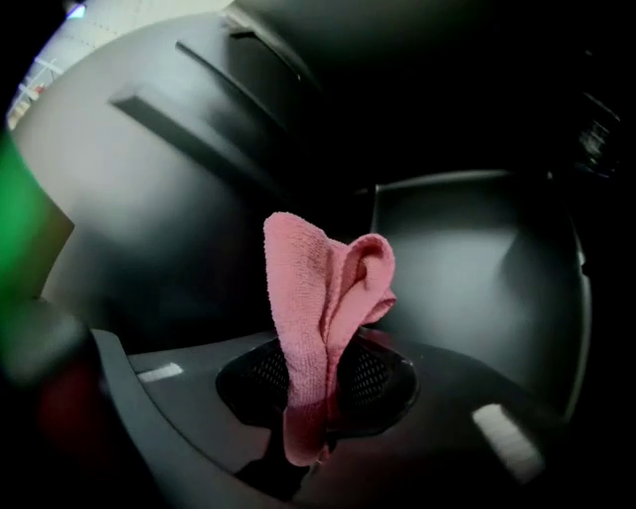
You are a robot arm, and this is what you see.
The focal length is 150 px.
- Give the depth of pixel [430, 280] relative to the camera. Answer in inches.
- Approximately 6in.
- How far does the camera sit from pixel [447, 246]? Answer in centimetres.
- Roughly 15cm from the viewpoint.
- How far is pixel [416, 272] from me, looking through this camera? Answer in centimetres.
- Pixel [416, 272] sits about 16cm away.
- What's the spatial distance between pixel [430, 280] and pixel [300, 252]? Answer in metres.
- Straight line: 0.16m.
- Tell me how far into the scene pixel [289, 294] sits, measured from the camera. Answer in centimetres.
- Depth: 6cm.
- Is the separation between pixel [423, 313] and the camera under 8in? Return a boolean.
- True
